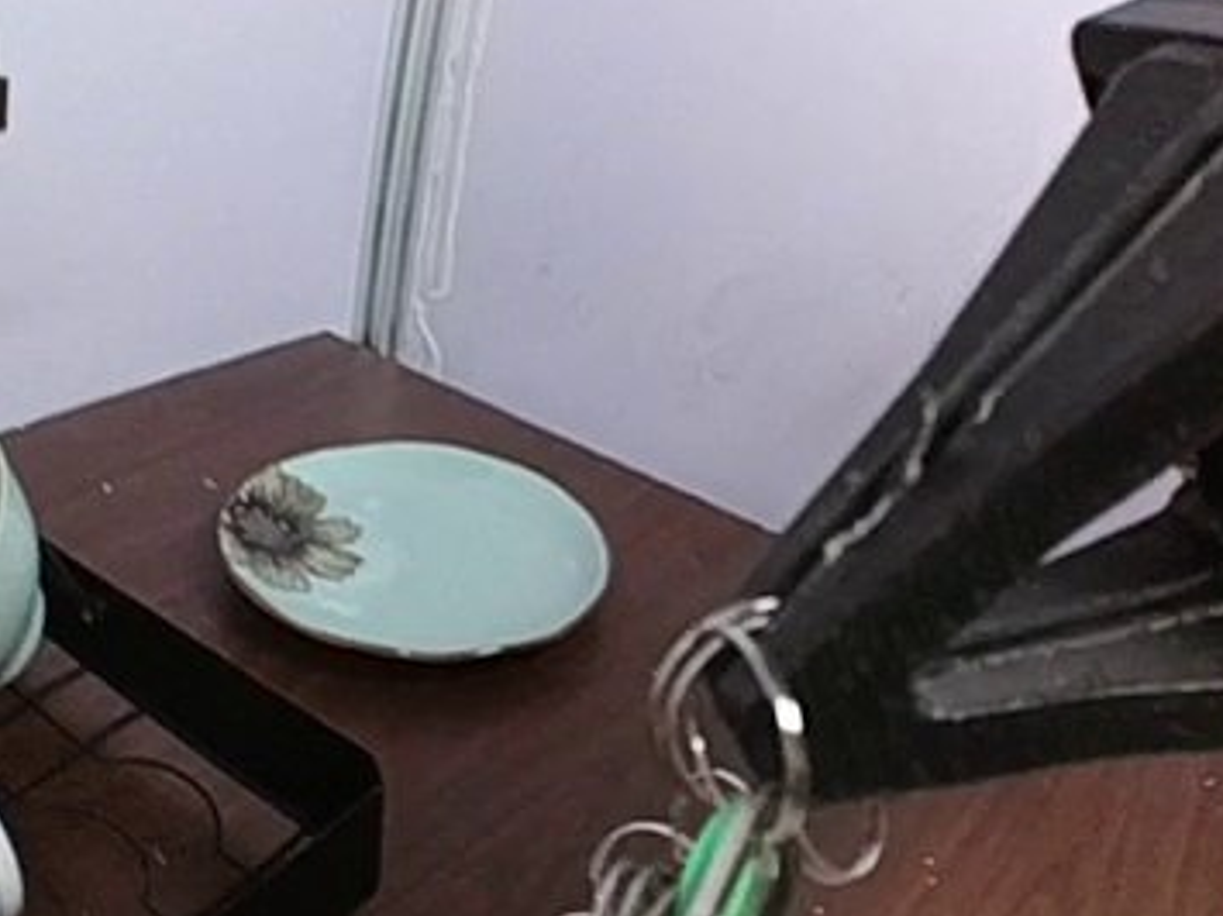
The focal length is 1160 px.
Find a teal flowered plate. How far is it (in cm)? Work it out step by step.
Location: (425, 552)
Opposite edges: (222, 550), (604, 550)
Span in the image = 604 - 222 = 382 px
Physical span: about 19.1 cm
Distance from the camera = focal length * physical span / span in the image = 1160 * 19.1 / 382 = 58.0 cm
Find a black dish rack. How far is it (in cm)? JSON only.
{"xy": [198, 828], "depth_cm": 36.1}
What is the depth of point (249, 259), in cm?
73.0
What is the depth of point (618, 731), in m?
0.50
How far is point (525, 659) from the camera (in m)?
0.53
